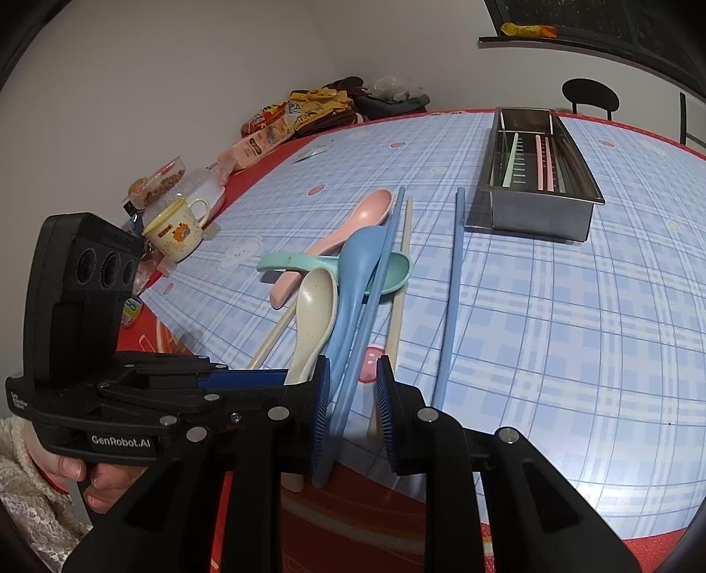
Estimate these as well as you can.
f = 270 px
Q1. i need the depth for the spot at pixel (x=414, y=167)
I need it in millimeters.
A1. 316 millimeters.

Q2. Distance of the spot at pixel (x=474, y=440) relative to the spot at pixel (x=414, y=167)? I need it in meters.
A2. 0.33 meters.

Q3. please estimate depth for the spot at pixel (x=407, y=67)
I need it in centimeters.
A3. 93 centimeters.

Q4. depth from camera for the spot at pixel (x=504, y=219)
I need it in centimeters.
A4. 18 centimeters.

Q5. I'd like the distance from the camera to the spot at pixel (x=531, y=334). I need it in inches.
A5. 5 inches.

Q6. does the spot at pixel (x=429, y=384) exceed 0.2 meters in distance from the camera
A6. No.

